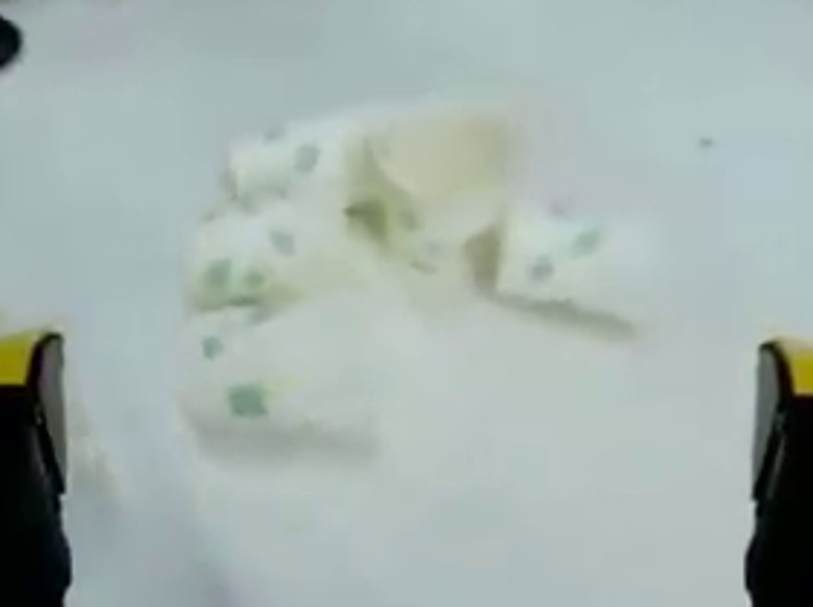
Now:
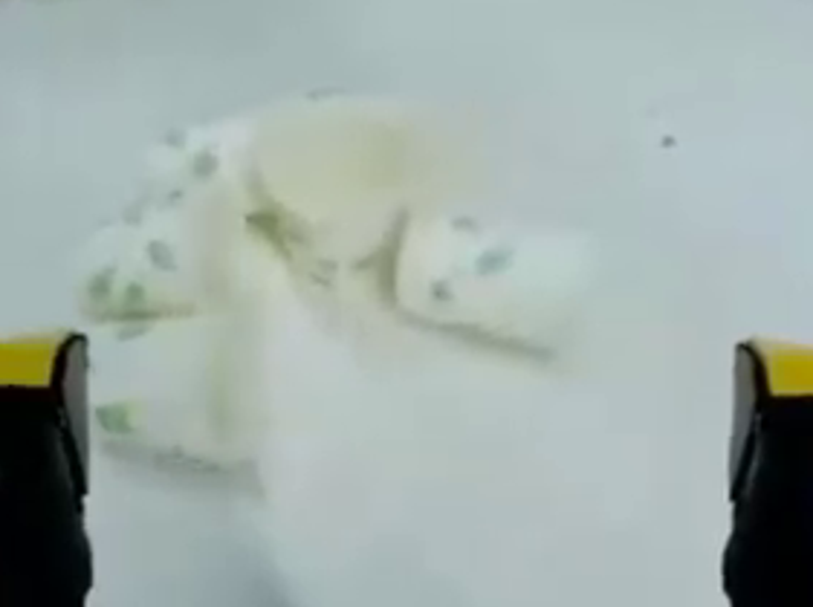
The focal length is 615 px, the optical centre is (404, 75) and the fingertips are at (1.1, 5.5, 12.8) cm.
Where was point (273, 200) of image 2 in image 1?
[392, 189]
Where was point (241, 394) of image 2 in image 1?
[354, 372]
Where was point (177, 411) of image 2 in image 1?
[315, 387]
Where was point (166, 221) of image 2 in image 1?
[281, 211]
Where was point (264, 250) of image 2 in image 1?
[363, 239]
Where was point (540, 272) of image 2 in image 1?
[625, 254]
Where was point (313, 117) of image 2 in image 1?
[425, 112]
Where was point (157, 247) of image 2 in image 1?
[278, 235]
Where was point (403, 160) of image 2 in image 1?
[507, 152]
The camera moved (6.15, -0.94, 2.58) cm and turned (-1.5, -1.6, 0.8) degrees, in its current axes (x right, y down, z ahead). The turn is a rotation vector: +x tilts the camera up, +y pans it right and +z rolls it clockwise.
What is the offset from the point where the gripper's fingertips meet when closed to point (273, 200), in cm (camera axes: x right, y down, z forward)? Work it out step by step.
In image 1: (392, 189)
Lens distortion: small
Corrected for the turn = (392, 189) rotated by (1.5, 1.6, -0.8) degrees = (411, 172)
Shift in x = 411 − 273 = 138 px
Pixels from centre = 411 − 404 = 7 px
Depth = (focal length × move right − pixels from centre × move ahead) ÷ shift = (615 × 6.15 − 7 × 2.58) ÷ 138 = (3782.25 − 18.06) ÷ 138 = 3764.19 ÷ 138 = 27.3 cm
Right of the camera ≈ -6.0 cm
Down from the camera ≈ 5.8 cm
Offset = (right, down, depth) − fingertips = (-6.0, 5.8, 27.3) − (1.1, 5.5, 12.8) = (-7.1, 0.3, 14.5) cm
Would the fingertips close on that exact spot? no
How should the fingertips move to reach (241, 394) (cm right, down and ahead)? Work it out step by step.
In image 1: (354, 372)
Lens distortion: too large to triangulate
Depth ≈ 24.6 cm
Right of the camera ≈ -7.4 cm
Down from the camera ≈ 14.6 cm
Offset = (right, down, depth) − fingertips = (-7.4, 14.6, 24.6) − (1.1, 5.5, 12.8) = (-8.5, 9.1, 11.8) cm
Would the fingertips close on that exact spot? no
